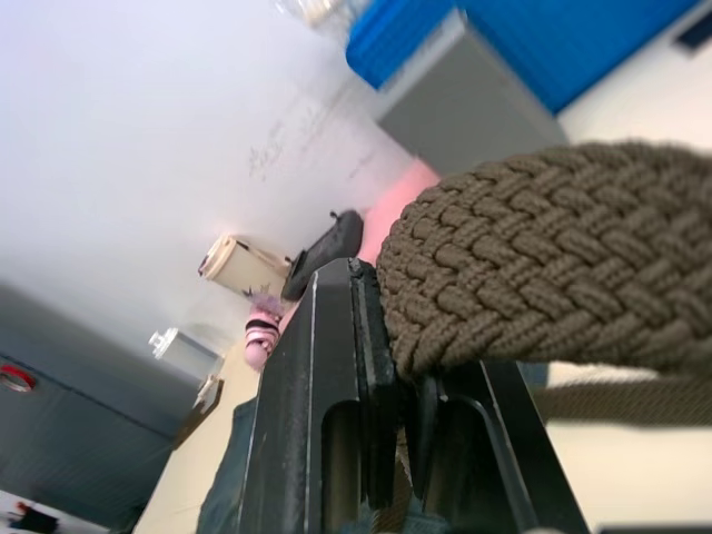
From the camera's point of view, which is nearer: pixel <241, 167> or pixel <404, 289>? pixel <404, 289>
Checking: how far is pixel <486, 185> from my camera right now? 6.3 centimeters
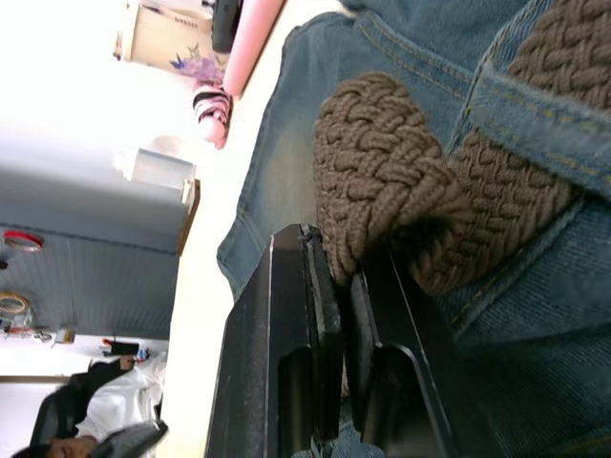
From the camera's point of view, which is nearer: the brown braid at pixel <378, 182> or pixel <515, 94>? the brown braid at pixel <378, 182>
Checking: how far is pixel <379, 178> from my camera right now? 6.8 centimeters
